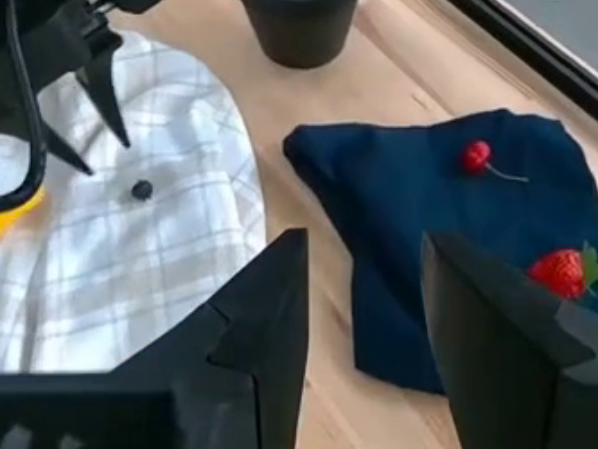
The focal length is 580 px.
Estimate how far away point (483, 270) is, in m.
0.09
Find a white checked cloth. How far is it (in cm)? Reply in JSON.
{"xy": [51, 302], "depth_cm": 39.0}
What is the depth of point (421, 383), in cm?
37.0
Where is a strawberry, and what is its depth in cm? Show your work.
Location: (566, 270)
Opposite edges: (565, 250), (579, 296)
Span in pixels = sqrt((579 - 565)^2 + (296 - 250)^2) = 48 px
Physical span: about 3.2 cm
Depth = focal length * physical span / span in pixels = 580 * 3.2 / 48 = 38.7 cm
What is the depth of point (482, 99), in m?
0.51
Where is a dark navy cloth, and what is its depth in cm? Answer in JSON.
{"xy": [386, 178], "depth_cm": 42.2}
